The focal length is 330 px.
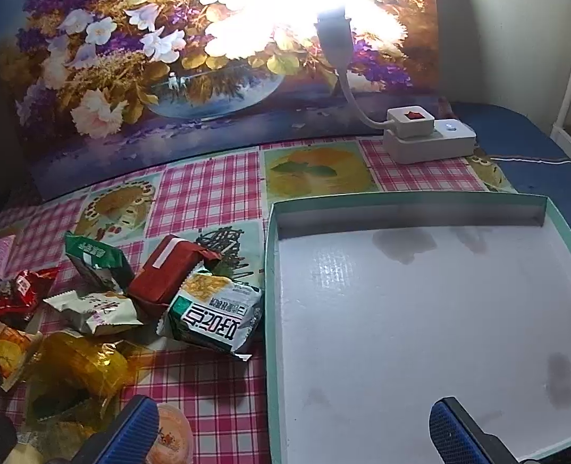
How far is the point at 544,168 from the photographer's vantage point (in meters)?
0.351

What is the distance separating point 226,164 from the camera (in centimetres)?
39.0

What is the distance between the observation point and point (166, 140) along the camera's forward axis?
0.400 metres

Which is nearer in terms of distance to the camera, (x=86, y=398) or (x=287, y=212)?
(x=86, y=398)

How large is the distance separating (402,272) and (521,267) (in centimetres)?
12.3

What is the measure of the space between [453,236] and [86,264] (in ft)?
1.095

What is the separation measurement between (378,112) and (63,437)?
1.536ft

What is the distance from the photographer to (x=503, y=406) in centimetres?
16.7

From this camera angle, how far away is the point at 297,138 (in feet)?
1.343

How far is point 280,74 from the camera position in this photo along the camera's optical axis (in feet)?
1.199

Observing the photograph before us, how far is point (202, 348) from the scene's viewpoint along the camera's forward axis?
229mm

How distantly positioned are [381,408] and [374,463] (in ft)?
0.122

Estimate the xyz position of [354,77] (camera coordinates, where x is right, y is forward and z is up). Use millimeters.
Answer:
(82, 368, 195)

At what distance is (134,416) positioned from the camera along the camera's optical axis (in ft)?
0.274

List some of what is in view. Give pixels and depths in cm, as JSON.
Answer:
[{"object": "dark red box", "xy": [169, 276], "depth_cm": 25.0}, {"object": "checked tablecloth", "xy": [211, 199], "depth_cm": 34.8}, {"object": "small orange jelly cup", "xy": [171, 438], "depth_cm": 16.8}, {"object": "pale foil wrapper", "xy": [97, 313], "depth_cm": 21.3}]

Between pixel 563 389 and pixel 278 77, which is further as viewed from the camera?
pixel 278 77

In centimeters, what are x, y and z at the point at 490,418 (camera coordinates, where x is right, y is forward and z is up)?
(14.3, 16.3, -11.9)
